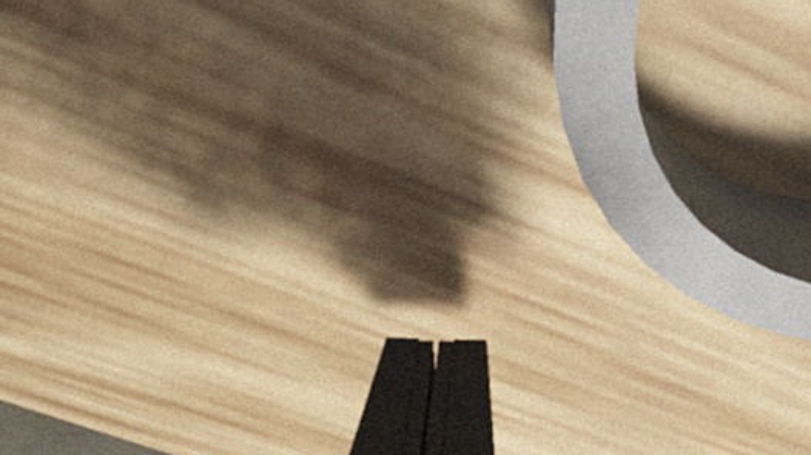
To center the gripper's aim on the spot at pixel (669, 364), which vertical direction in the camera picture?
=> down
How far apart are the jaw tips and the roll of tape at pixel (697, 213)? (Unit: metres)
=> 0.05 meters
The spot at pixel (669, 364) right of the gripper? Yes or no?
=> yes
